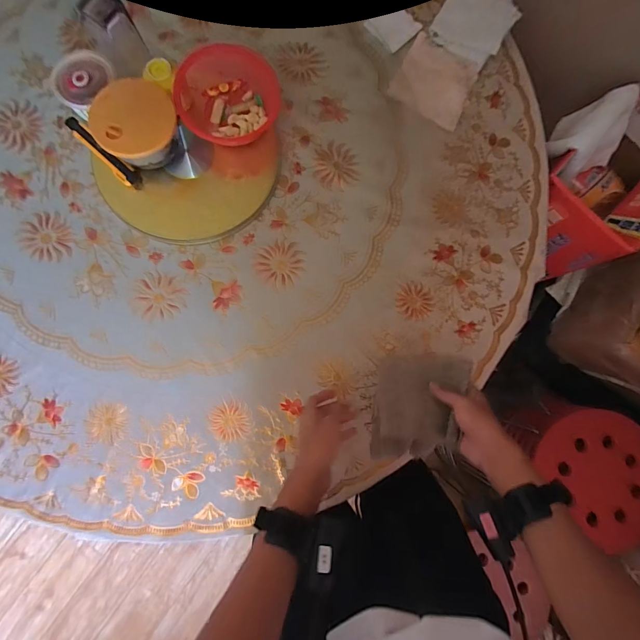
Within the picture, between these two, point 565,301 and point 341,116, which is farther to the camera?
point 565,301

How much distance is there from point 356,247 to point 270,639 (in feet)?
1.83

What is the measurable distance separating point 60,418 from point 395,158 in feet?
2.46

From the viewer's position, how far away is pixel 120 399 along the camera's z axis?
1.952 feet

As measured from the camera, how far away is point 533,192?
0.69 m

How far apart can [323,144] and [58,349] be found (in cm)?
59.2

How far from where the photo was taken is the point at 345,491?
603mm

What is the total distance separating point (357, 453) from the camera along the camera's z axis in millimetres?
609

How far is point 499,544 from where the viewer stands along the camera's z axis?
1.307 feet

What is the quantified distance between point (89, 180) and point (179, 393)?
417 mm

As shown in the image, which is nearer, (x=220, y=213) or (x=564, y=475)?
(x=220, y=213)

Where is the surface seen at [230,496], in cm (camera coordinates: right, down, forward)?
(-14.8, 29.4, 58.9)

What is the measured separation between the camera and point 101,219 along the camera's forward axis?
2.062 feet

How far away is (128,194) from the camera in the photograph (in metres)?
0.62

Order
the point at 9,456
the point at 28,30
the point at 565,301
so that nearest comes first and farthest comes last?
the point at 9,456 → the point at 28,30 → the point at 565,301

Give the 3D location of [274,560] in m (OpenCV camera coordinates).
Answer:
(-0.049, 0.258, 0.380)

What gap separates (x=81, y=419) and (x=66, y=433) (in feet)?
0.11

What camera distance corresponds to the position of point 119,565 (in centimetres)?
119.7

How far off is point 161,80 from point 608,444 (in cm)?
113.5

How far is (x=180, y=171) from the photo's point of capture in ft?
2.07

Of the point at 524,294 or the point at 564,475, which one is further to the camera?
the point at 564,475

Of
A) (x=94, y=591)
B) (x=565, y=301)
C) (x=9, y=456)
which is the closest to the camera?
(x=9, y=456)

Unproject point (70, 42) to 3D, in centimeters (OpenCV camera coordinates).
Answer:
(-48.4, -54.0, 68.9)
